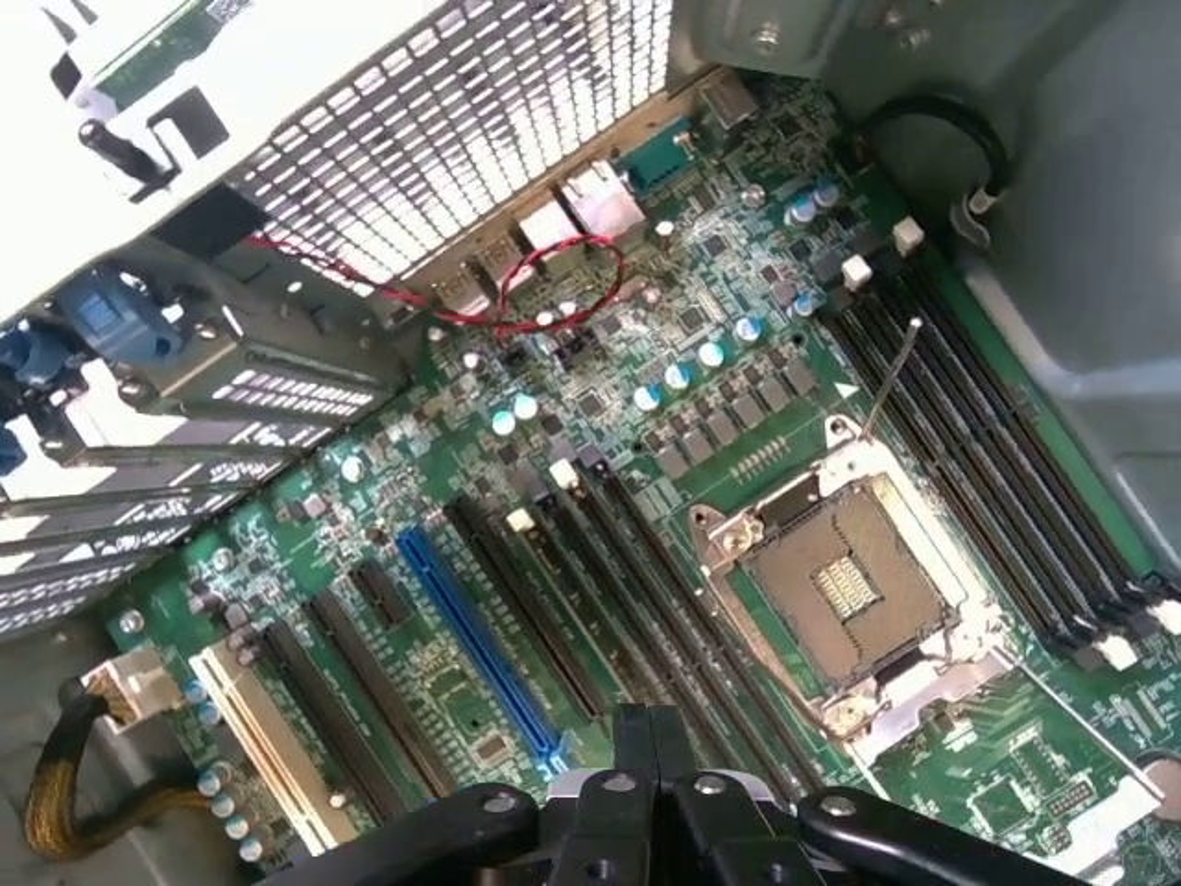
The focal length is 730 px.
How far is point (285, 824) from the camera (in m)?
0.26
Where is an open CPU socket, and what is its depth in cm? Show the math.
Pixel: (849, 591)
Edges: (780, 486), (928, 711)
Size in the image = sqrt((928 - 780)**2 + (711 - 486)**2) = 269 px
Actual size ~ 8.7 cm
Distance = focal length * actual size / size in the image = 730 * 8.7 / 269 = 23.6 cm
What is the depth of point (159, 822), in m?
0.24
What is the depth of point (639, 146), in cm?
24.1
